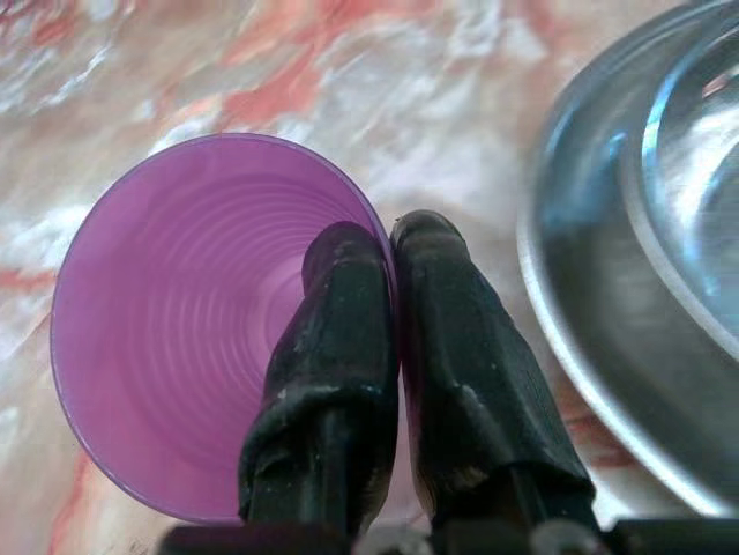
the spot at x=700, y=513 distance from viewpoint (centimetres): 11.0
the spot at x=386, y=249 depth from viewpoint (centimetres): 8.9
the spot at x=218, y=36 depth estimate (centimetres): 30.3
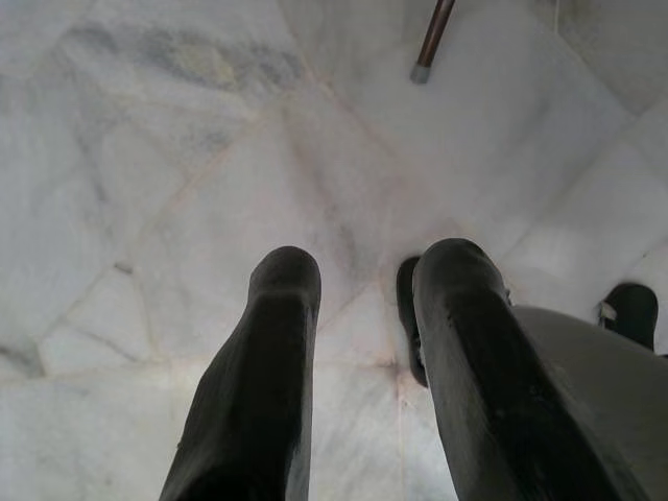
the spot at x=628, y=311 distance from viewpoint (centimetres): 55.7
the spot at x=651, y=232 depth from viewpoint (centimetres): 56.6
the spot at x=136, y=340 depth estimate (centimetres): 63.2
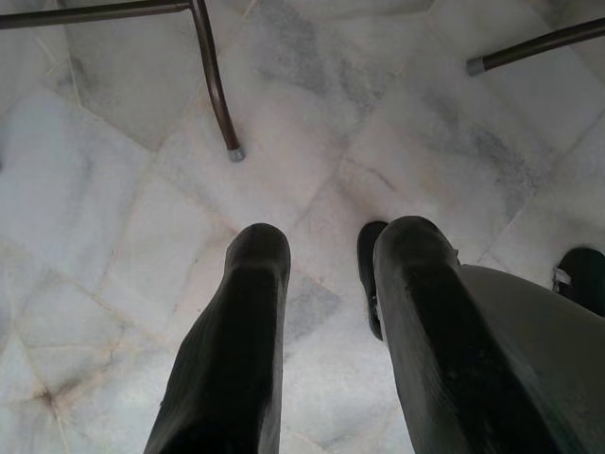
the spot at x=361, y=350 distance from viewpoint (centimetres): 60.3
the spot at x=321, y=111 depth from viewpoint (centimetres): 59.1
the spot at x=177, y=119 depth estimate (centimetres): 61.0
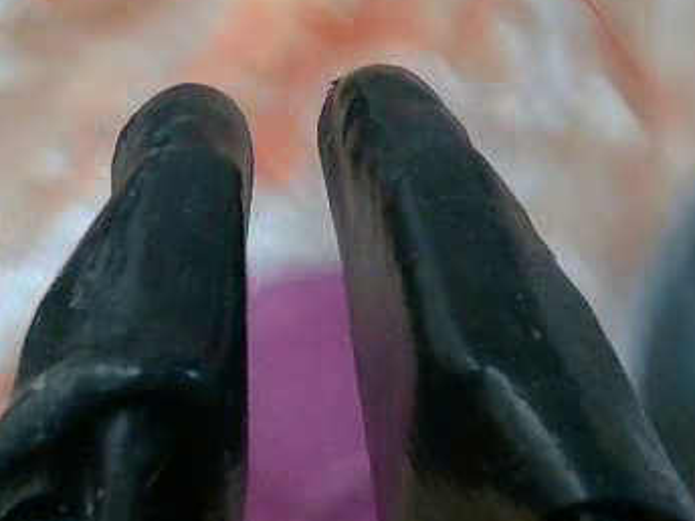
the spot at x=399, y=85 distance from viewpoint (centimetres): 9.3
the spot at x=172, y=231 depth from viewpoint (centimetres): 6.4
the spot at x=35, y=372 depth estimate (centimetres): 6.6
